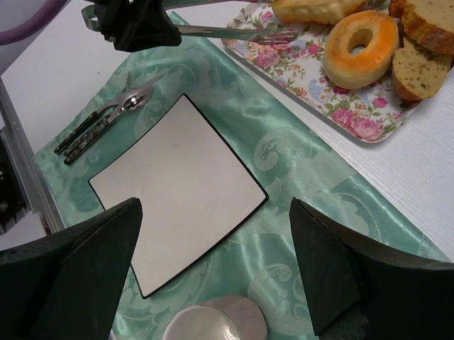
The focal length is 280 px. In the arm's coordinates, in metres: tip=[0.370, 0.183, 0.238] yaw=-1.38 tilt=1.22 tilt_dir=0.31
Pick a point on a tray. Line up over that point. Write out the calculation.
Tray: at (371, 112)
Spot straight below the gripper: (279, 238)
Gap right in the picture ~ 0.123 m
Gap up in the picture ~ 0.148 m
Picture right, in the arm's axes = (cos(yaw), sin(yaw)) = (cos(-1.38), sin(-1.38)) = (0.190, -0.982)
Picture up, in the arm's axes = (-sin(yaw), cos(yaw)) = (0.982, 0.190)
Move = gap right * picture right + gap up * picture up = 0.123 * (0.190, -0.982) + 0.148 * (0.982, 0.190) = (0.169, -0.093) m
New position = tip + move = (0.370, 0.183) + (0.169, -0.093) = (0.539, 0.090) m
Distance to move = sqrt(0.169**2 + (-0.093)**2) = 0.193 m
Lined up to begin with (within 0.02 m)? 0.193 >= 0.02, so no
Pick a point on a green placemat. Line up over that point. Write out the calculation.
Green placemat: at (254, 265)
Spot straight below the gripper: (279, 238)
Gap right in the picture ~ -0.032 m
Gap up in the picture ~ -0.033 m
Picture right, in the arm's axes = (cos(yaw), sin(yaw)) = (cos(-1.38), sin(-1.38)) = (0.190, -0.982)
Picture up, in the arm's axes = (-sin(yaw), cos(yaw)) = (0.982, 0.190)
Move = gap right * picture right + gap up * picture up = -0.032 * (0.190, -0.982) + (-0.033) * (0.982, 0.190) = (-0.038, 0.025) m
New position = tip + move = (0.370, 0.183) + (-0.038, 0.025) = (0.332, 0.208) m
Distance to move = sqrt((-0.038)**2 + 0.025**2) = 0.045 m
Lined up to begin with (within 0.02 m)? 0.045 >= 0.02, so no
